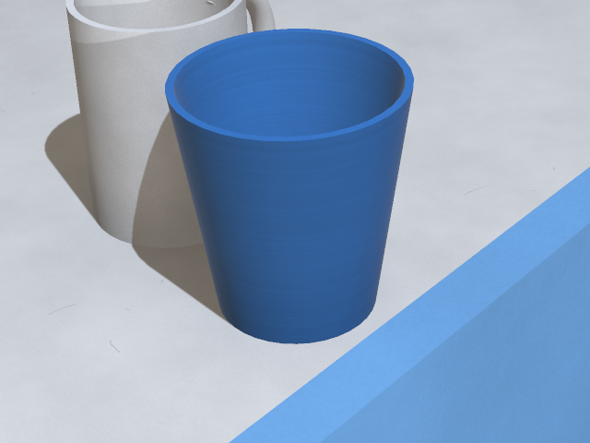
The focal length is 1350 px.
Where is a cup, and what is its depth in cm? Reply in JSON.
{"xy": [292, 193], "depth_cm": 44.4}
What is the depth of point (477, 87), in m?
0.657
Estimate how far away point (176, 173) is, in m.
0.528
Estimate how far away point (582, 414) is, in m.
0.269
